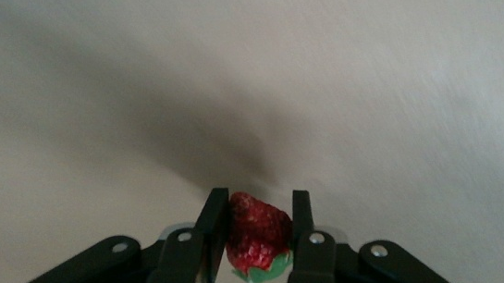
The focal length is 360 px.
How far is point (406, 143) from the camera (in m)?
0.179
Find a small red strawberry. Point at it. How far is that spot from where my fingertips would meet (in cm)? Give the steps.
Where the fingertips would meet: pixel (259, 224), depth ≈ 16.4 cm
Small red strawberry: pixel (257, 246), depth ≈ 13.6 cm
Ahead = object depth − fingertip depth = 13.6 − 16.4 = -2.8 cm
Right of the fingertips ≈ 0.1 cm
Down from the fingertips ≈ -0.2 cm
Straight-line distance = √(ahead² + right² + down²) = √((-2.8)² + 0.1² + (-0.2)²) = 2.8 cm
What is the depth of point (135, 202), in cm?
18.6
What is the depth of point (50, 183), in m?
0.184
